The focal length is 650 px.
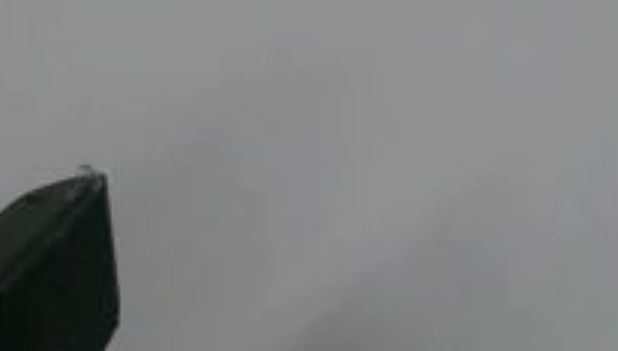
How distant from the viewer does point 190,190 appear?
0.581ft

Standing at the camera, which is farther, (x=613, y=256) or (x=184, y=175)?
(x=184, y=175)

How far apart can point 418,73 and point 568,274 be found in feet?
0.242

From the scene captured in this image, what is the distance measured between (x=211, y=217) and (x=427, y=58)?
0.268 feet

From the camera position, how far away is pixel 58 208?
0.270 ft

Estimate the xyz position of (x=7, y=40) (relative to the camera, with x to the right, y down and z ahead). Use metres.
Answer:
(-0.099, -0.045, 0.216)

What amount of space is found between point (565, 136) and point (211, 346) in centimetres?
10.9

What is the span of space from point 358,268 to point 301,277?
0.046 ft

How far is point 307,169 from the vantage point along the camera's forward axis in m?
0.178

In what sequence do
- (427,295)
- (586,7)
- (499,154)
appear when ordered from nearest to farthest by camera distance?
(427,295) < (499,154) < (586,7)

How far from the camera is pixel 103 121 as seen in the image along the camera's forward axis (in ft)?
0.635

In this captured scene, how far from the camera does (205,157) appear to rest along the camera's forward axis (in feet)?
0.601

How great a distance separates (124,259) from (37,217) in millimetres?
89

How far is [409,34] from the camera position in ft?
0.670

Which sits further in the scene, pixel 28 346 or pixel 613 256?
pixel 613 256

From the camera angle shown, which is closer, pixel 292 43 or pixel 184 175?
pixel 184 175

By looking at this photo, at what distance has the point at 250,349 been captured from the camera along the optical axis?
0.151 meters

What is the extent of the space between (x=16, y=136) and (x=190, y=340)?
86 mm

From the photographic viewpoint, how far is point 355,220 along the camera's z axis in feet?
0.551

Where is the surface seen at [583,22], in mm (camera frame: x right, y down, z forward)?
(86, -48, 201)

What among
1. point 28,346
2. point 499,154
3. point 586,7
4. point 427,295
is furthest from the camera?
point 586,7

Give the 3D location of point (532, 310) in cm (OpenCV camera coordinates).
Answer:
(5.2, 3.1, 15.1)

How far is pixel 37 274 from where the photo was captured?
7.4 cm
